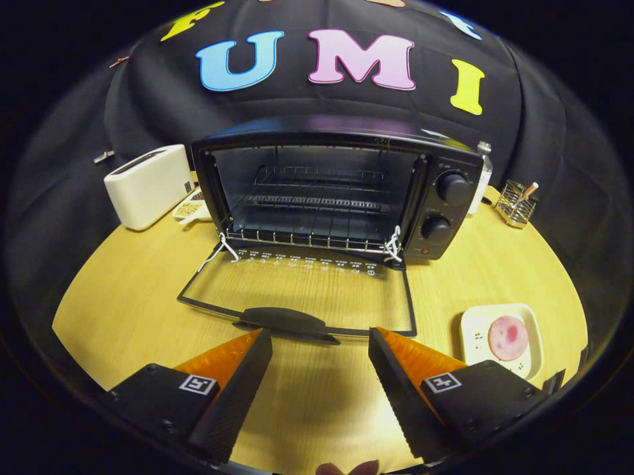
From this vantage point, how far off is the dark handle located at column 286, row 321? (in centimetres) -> ~22.1 centimetres
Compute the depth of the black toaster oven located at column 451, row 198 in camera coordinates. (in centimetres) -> ~20.3 centimetres
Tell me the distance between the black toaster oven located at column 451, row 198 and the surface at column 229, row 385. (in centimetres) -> ~26.2 centimetres
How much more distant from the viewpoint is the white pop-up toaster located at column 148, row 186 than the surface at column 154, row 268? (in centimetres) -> ~5.7 centimetres
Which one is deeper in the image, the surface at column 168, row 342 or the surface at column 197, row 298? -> the surface at column 197, row 298
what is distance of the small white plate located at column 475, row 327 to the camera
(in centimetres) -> ~19.5 centimetres
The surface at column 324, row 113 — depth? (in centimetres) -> ~61.5 centimetres
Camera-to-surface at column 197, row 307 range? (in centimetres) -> ~23.6 centimetres
